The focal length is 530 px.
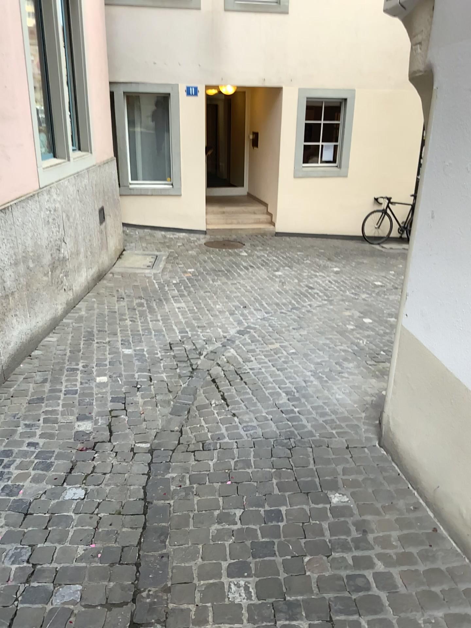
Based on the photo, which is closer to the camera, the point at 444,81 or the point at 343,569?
the point at 343,569

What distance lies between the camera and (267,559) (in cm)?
211

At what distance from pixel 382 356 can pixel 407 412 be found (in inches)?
73.5

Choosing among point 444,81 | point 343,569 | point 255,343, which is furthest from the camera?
point 255,343

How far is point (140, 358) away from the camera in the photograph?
4227 millimetres

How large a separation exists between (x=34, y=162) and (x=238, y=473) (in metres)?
2.94

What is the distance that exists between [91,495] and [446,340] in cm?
178

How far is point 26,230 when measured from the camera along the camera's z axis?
158 inches

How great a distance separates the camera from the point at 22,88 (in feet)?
12.6

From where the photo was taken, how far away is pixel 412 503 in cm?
243

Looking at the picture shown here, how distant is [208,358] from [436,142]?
2.51 metres

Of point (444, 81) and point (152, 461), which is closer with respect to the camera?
point (444, 81)

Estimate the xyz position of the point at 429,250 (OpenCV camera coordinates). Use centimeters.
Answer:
(90, -26, 243)

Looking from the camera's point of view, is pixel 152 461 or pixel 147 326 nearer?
pixel 152 461

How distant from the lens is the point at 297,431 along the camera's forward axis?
3111 millimetres

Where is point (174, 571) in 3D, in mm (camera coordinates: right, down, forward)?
(-237, 1037, 2061)

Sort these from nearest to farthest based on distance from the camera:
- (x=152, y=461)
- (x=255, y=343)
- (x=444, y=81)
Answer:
(x=444, y=81), (x=152, y=461), (x=255, y=343)

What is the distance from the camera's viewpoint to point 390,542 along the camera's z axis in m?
2.19

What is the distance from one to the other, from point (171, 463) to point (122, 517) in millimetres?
482

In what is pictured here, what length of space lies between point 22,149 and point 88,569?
3.02m

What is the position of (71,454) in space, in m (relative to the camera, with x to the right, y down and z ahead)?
(-0.88, 0.79, 2.84)

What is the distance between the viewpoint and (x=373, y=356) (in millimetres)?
4465

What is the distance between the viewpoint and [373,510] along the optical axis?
2.38 m
